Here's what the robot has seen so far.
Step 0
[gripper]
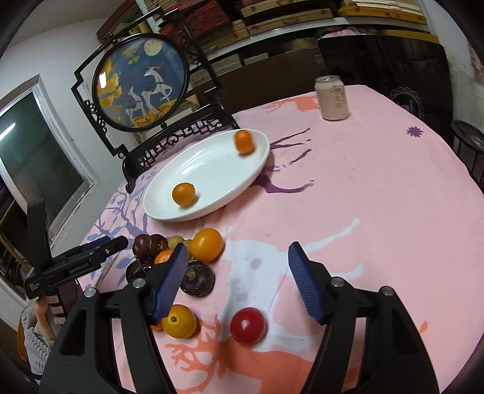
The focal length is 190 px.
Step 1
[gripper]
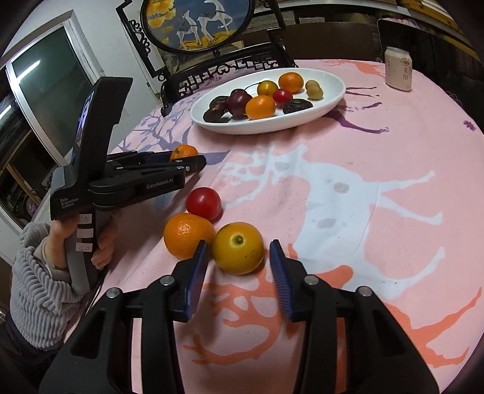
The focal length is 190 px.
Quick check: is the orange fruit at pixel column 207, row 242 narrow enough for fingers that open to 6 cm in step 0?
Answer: Yes
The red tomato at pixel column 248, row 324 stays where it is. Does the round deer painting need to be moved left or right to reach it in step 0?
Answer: Right
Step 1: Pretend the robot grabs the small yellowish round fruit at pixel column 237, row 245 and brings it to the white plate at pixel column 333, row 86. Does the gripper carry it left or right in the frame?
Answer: Right
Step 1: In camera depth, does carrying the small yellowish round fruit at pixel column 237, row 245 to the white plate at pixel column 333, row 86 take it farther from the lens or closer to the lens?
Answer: Farther
